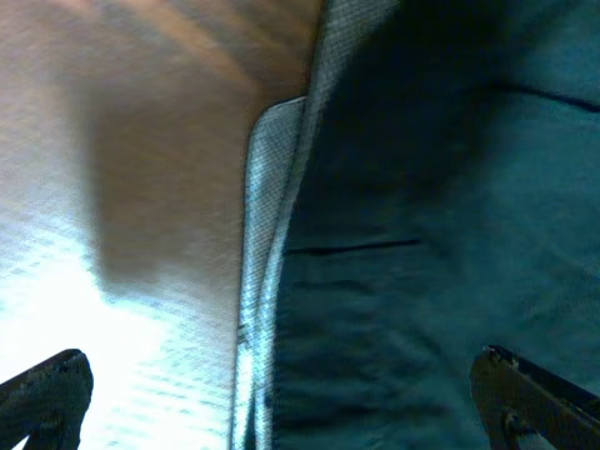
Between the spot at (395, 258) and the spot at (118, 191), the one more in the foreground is the spot at (118, 191).
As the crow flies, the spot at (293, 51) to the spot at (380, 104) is 4 centimetres.
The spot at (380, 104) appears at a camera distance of 16 centimetres.
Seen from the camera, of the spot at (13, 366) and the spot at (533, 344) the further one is the spot at (533, 344).
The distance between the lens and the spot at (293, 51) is 15 centimetres.
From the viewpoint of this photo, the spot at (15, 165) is 13 centimetres away.
